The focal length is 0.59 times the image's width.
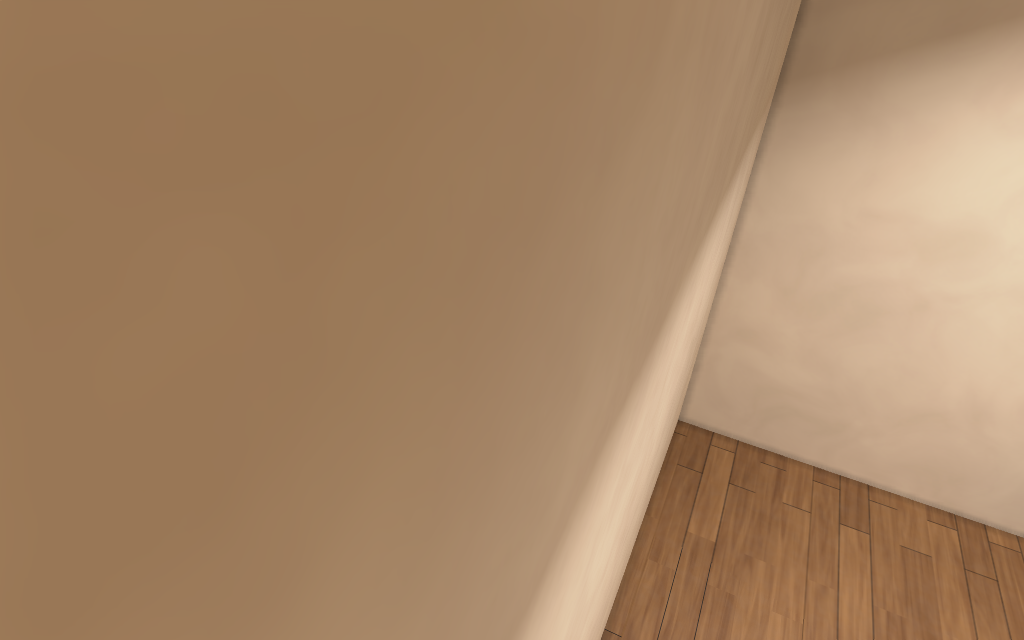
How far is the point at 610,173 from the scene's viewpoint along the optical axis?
0.373m

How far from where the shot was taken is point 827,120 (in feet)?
7.907

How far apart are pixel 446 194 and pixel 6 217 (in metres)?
0.121

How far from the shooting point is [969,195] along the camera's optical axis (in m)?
2.330

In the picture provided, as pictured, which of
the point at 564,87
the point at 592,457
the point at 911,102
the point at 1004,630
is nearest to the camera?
the point at 564,87

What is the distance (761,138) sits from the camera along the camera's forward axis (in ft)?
8.345

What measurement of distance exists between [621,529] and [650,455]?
313 mm

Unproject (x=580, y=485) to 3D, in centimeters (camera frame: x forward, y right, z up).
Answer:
(64.4, 7.2, -17.5)

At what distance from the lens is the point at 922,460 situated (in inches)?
115.41

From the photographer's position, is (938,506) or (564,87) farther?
(938,506)

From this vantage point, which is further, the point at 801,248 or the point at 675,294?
the point at 801,248

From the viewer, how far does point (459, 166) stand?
192 mm

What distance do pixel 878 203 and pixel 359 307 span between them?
2.811 m

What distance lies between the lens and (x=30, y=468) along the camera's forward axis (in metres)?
0.094

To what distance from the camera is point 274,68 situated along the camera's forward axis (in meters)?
0.114

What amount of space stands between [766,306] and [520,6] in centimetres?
294.7

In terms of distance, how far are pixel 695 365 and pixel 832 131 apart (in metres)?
1.302

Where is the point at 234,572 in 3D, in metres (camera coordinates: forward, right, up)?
(0.147, -0.067, -0.061)

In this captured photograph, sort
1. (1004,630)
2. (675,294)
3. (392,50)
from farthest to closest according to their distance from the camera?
1. (1004,630)
2. (675,294)
3. (392,50)

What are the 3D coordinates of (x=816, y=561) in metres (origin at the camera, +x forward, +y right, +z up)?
(2.719, 1.357, -1.076)

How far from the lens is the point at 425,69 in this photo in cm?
16.0

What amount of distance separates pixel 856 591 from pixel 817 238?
1521 mm

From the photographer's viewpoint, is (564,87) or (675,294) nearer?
(564,87)
